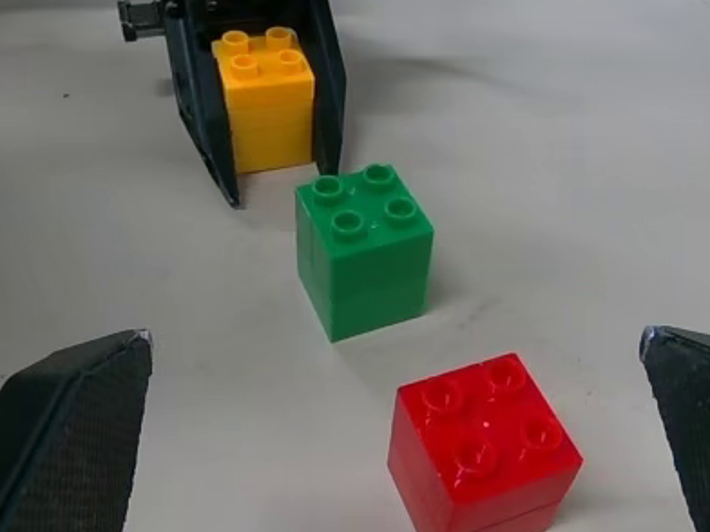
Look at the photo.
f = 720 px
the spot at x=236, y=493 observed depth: 0.178 m
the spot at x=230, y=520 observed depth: 0.173 m
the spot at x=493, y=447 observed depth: 0.151 m
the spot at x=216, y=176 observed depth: 0.241 m
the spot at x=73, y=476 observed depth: 0.071 m
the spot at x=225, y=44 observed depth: 0.241 m
